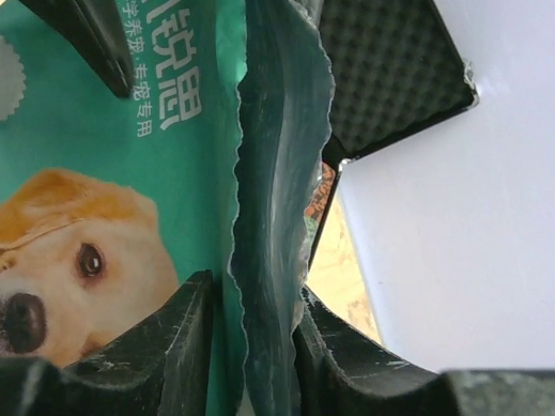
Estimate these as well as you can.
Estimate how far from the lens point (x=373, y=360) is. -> Seen from the camera, point (x=373, y=360) lies at a depth of 83 millimeters.
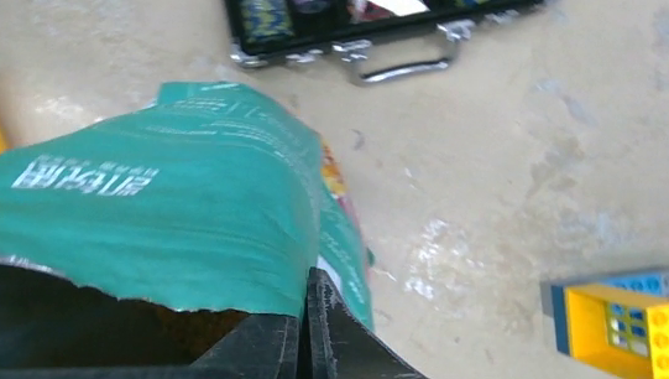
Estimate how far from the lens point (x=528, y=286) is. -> Seen from the camera, point (x=528, y=286) lies at a depth of 525 millimeters.
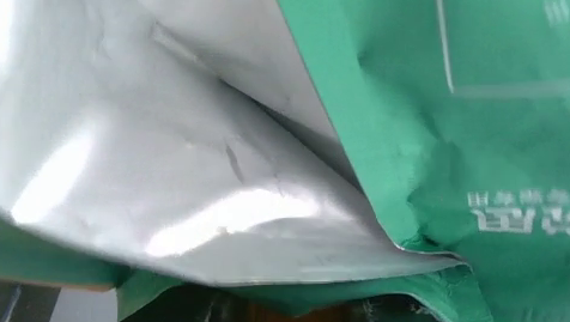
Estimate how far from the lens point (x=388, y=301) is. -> Seen from the camera, point (x=388, y=301) lies at a depth of 92 millimeters.
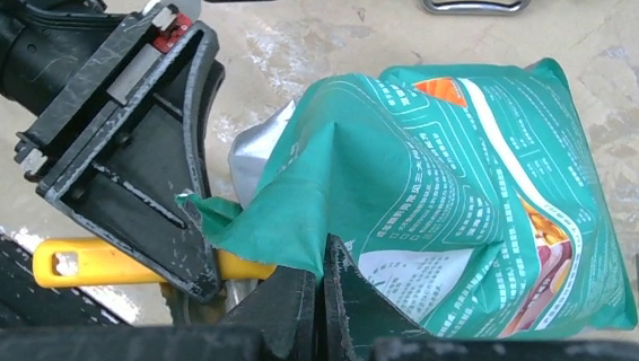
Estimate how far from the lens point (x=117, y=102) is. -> Seen from the camera, point (x=117, y=102) lies at a depth of 206 millimeters.
